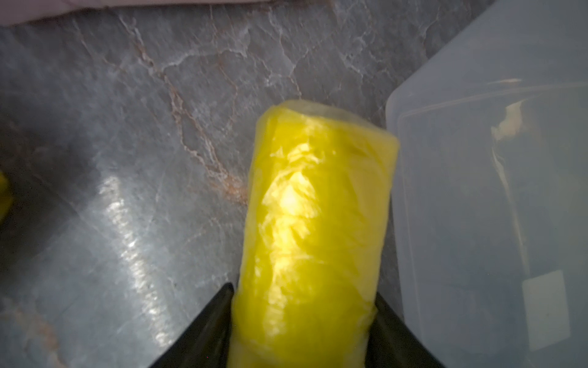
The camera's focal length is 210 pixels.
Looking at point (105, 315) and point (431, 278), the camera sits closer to point (105, 315).
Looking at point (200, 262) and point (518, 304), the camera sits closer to point (200, 262).
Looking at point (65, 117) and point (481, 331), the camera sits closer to point (65, 117).
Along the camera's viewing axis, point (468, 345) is 11.7 cm out.
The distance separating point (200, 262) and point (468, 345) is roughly 15.4 cm.
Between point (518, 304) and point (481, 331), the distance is 2.9 cm.
